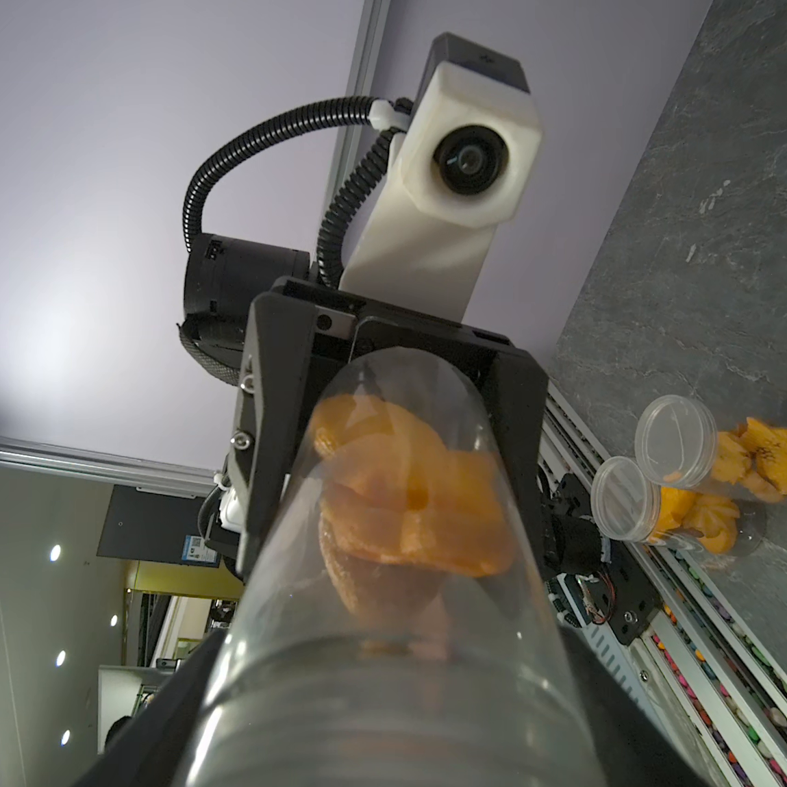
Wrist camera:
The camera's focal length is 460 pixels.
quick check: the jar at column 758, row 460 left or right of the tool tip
right

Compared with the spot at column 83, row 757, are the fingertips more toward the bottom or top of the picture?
top

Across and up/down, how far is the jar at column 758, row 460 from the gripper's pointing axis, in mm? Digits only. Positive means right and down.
(289, 115)

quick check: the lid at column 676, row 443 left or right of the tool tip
right

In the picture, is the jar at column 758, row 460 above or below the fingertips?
above

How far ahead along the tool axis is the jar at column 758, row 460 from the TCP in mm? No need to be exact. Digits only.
241

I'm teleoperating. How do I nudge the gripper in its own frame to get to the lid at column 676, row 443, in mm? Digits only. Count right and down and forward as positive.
(209, 90, 224)

